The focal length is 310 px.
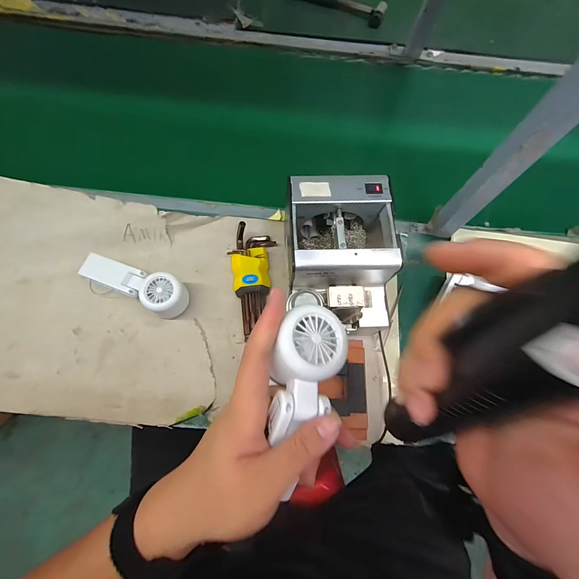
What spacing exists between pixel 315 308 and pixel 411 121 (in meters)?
0.73

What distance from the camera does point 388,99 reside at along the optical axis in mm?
736

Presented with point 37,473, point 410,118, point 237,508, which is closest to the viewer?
point 237,508

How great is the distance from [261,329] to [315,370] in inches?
1.89

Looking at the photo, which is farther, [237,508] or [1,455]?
[1,455]

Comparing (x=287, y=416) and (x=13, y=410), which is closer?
(x=287, y=416)

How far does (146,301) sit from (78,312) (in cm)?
13.6

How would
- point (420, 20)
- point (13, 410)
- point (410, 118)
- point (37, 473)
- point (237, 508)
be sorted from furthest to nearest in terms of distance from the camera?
point (37, 473), point (410, 118), point (420, 20), point (13, 410), point (237, 508)

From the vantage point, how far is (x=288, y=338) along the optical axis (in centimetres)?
21.2

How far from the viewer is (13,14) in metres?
0.68

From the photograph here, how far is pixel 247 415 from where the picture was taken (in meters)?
0.20

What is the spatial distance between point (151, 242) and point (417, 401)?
1.540 feet

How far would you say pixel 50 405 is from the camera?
16.30 inches

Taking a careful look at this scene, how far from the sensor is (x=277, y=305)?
0.22m

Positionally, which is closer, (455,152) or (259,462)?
(259,462)

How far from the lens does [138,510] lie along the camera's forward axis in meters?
0.22

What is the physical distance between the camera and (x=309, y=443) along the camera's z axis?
0.662ft

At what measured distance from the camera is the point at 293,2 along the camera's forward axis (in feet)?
2.31

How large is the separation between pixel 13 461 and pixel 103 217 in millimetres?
1232

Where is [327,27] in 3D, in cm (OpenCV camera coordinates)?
(8.7, -59.8, 70.2)

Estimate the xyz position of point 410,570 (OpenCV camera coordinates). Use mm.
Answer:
(153, 356, 390)

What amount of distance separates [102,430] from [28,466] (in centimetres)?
28.5

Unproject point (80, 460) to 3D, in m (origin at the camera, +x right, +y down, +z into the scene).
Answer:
(-0.781, 0.640, 1.151)
